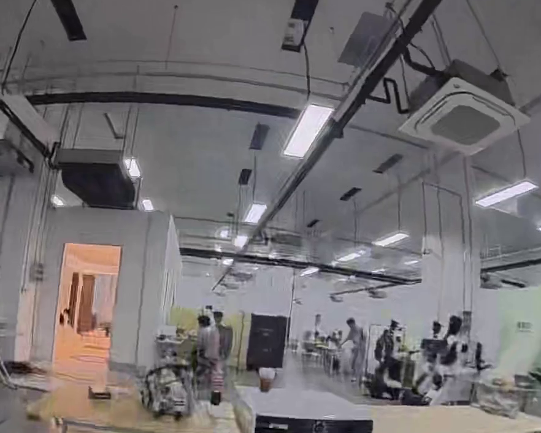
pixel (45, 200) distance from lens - 5.6 metres
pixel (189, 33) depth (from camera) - 4.9 metres
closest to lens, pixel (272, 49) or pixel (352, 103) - pixel (352, 103)
